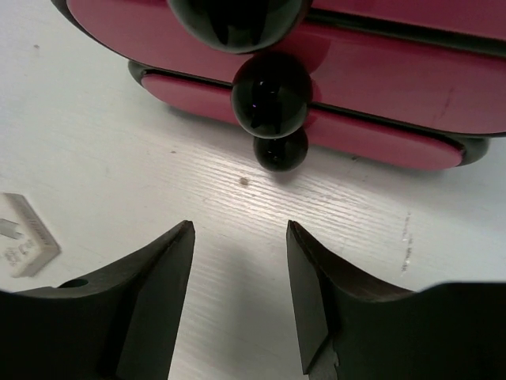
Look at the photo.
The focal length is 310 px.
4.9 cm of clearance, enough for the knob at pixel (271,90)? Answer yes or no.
yes
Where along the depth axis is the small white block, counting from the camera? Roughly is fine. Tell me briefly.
Estimated at 21 cm.
